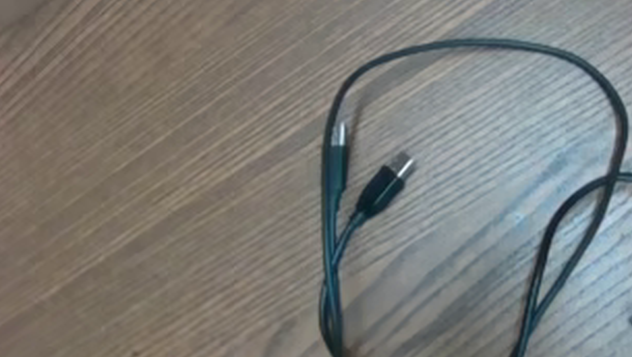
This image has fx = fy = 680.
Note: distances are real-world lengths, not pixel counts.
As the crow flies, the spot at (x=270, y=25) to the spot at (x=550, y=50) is 0.165 m.
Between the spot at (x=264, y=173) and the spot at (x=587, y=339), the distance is 0.207 m.
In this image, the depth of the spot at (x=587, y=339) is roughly 0.334 m.
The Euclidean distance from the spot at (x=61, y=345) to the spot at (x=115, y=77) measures 0.167 m.
